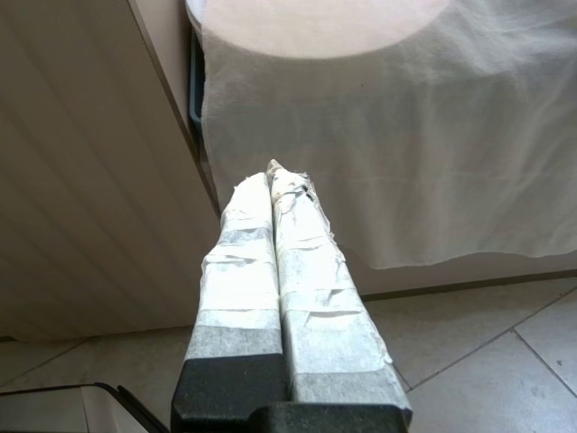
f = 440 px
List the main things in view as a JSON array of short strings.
["gripper fingers wrapped in tape", "thin pale cloth", "beige panel", "floor tiles", "round pale object", "black-edged object in the lower left corner"]

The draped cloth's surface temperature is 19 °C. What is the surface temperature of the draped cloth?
The draped cloth's surface temperature is 19 °C.

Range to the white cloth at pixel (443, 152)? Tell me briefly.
Roughly 412 millimetres.

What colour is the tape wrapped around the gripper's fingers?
The tape on the gripper's fingers is white.

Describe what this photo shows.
A gripper with two tape-wrapped fingers held together points towards a thin, pale cloth draped over something. A beige panel with faint vertical lines stands on the left, and pale floor tiles show near the bottom. Part of a round, pale object shows at the top, where the light is brighter.

